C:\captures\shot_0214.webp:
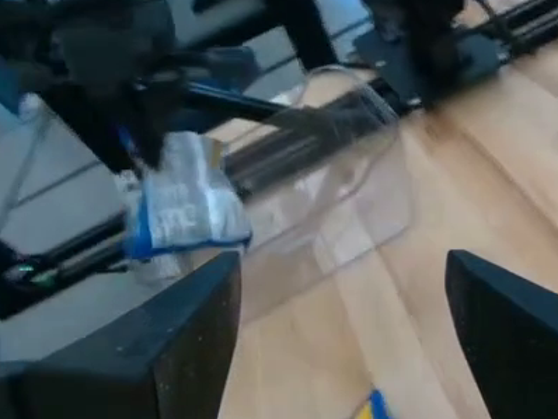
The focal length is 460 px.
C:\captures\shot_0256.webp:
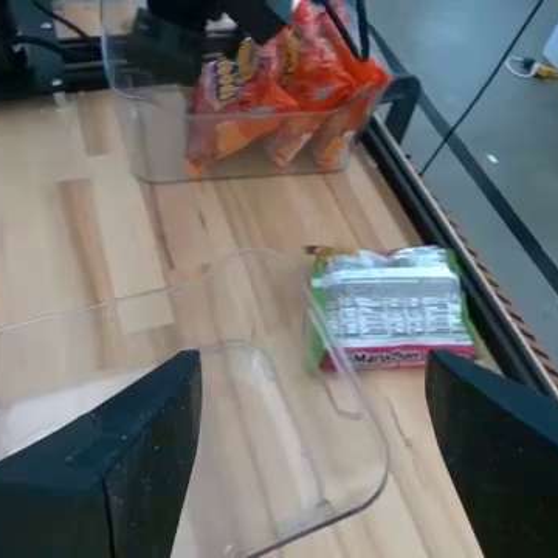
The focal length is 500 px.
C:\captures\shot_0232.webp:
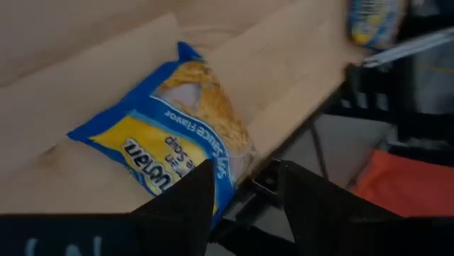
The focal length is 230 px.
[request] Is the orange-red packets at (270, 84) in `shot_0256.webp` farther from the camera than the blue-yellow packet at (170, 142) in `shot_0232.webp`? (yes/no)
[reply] Yes
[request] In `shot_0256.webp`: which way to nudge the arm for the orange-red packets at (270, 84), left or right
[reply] Left
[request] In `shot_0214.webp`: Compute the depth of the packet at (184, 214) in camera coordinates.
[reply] Approximately 396 millimetres
